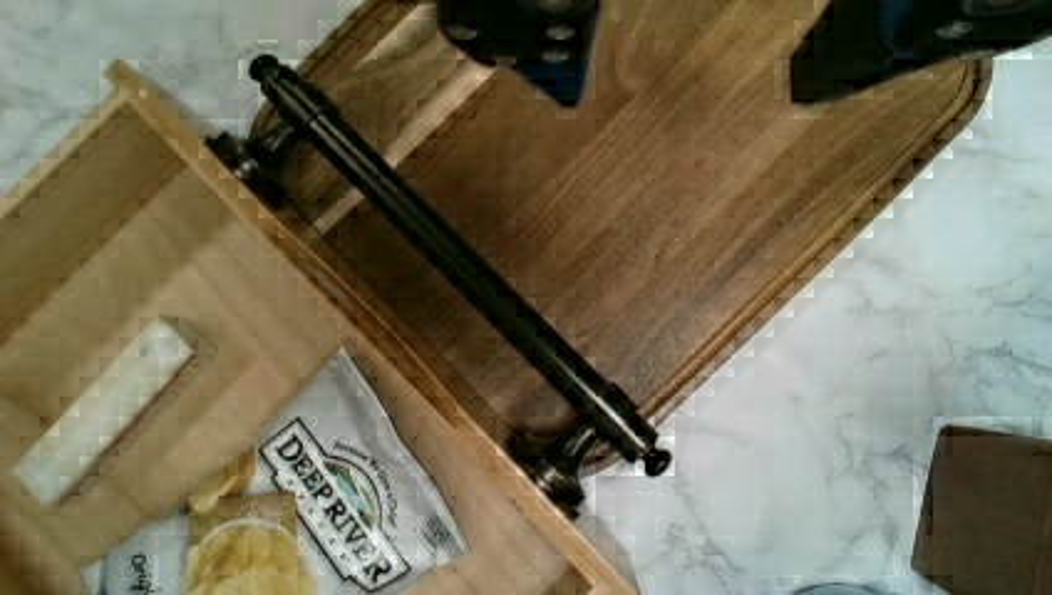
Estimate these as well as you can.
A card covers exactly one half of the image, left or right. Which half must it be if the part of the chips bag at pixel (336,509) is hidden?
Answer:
left
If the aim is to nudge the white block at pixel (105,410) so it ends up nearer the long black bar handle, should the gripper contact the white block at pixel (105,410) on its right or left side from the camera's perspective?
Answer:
left
